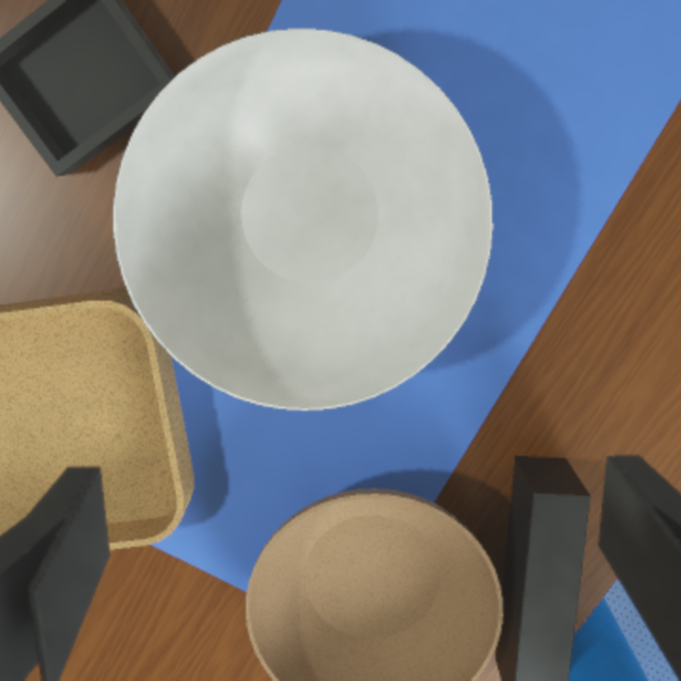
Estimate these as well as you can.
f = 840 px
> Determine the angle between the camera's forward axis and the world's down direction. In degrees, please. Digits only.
14
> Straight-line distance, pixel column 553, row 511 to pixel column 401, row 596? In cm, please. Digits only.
14.5
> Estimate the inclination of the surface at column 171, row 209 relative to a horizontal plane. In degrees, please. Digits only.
49
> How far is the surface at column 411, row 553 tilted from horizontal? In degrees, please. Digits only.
0
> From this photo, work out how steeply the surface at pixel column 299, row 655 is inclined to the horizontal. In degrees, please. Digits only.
51
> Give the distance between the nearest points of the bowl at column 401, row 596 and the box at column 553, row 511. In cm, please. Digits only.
0.9
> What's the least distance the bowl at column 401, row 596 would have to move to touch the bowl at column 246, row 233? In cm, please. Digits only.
7.7
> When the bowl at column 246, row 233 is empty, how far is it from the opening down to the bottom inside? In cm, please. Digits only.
8.6
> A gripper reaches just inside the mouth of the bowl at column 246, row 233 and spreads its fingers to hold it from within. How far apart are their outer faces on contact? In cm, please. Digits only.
20.8
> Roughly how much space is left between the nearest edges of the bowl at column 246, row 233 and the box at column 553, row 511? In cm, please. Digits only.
11.5
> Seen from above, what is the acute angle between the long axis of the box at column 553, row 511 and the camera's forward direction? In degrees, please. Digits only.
2
